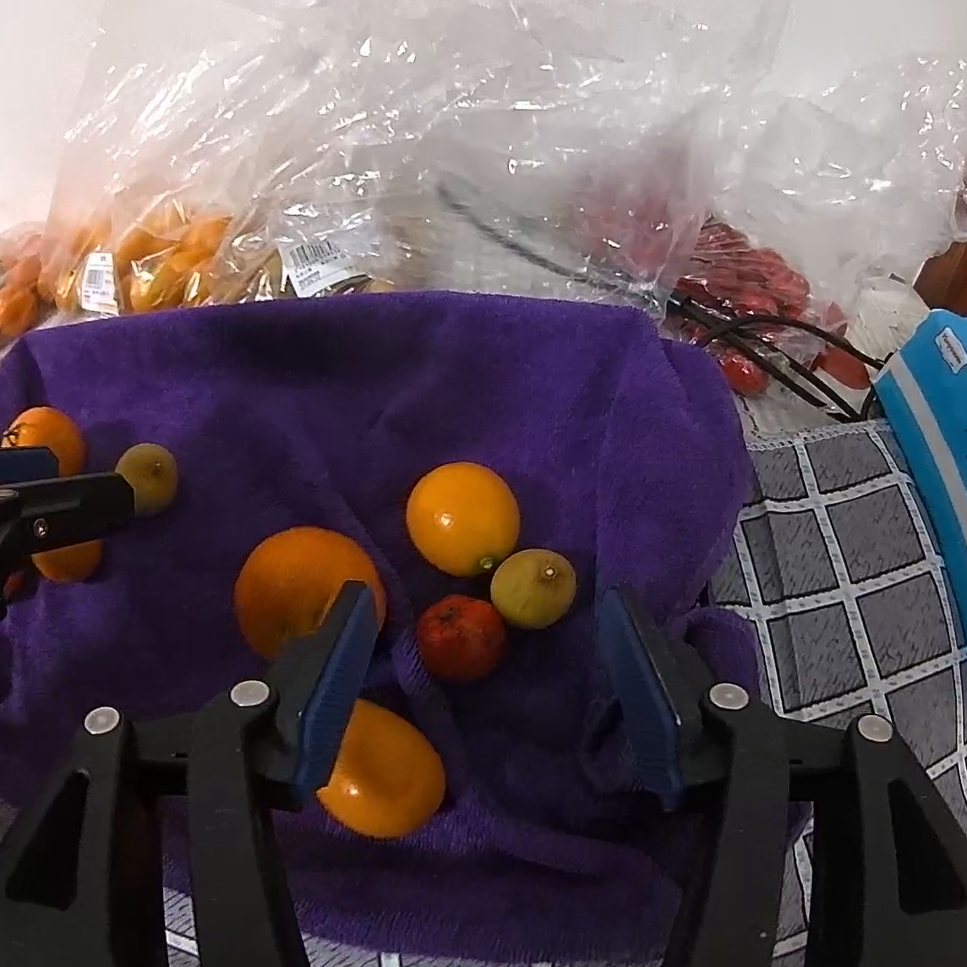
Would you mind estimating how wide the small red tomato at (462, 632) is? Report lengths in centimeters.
2.4
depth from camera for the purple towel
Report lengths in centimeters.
19.5
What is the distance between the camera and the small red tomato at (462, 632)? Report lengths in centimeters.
13.2
